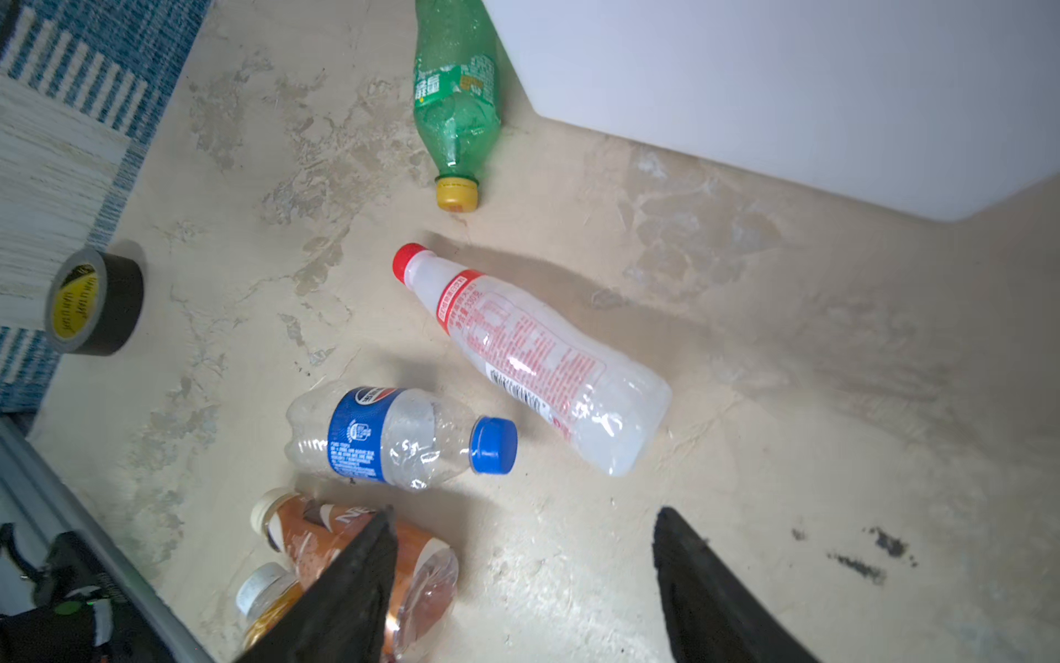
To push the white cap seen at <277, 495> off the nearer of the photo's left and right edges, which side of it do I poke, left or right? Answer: right
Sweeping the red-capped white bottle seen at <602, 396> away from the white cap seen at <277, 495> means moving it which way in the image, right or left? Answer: right
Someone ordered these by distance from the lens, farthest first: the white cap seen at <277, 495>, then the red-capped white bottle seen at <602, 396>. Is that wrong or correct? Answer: correct
